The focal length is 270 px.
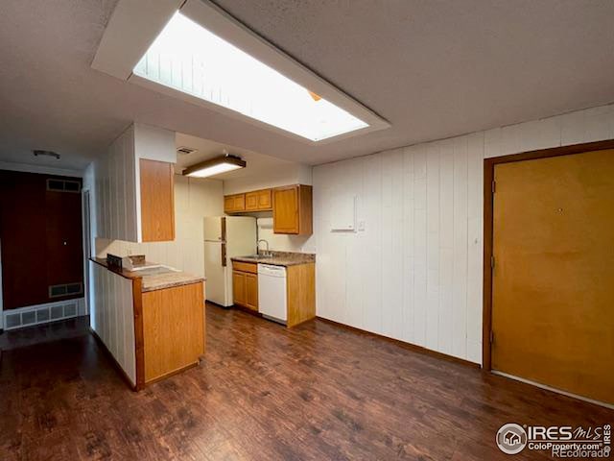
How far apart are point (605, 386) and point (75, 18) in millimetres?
4109

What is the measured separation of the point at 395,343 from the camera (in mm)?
3283

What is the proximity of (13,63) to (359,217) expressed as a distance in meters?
3.26

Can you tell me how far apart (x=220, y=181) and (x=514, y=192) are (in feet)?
15.7

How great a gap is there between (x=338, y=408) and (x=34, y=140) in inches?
155

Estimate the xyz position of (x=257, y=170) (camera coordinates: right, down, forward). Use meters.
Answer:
(-0.85, -1.03, 4.62)

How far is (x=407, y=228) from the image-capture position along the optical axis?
3182 mm

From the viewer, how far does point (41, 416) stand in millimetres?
2053

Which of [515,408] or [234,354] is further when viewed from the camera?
[234,354]

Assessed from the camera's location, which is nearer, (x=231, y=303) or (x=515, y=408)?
(x=515, y=408)

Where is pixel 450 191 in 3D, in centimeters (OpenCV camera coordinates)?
(152, -41, 285)

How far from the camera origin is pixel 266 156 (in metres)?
3.59

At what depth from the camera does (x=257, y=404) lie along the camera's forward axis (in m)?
2.19

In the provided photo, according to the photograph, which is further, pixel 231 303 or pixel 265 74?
pixel 231 303

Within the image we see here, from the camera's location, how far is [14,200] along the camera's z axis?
3.91 meters

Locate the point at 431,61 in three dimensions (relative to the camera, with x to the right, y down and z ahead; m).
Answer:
(0.69, -0.94, 1.49)

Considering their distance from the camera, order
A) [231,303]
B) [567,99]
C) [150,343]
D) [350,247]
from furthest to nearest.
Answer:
[231,303]
[350,247]
[150,343]
[567,99]

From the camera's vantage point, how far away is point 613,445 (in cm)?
179

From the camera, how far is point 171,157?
8.28 feet

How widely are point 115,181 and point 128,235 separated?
71cm

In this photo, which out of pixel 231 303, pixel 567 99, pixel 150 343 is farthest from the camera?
pixel 231 303

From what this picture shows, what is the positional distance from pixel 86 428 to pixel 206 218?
351cm

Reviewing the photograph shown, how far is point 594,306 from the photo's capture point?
7.13 ft
